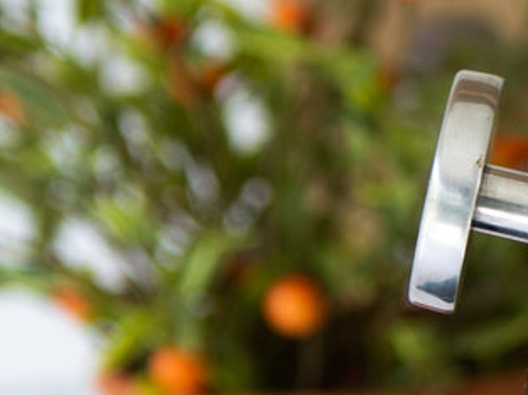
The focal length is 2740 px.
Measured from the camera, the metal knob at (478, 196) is 40.9 cm away.
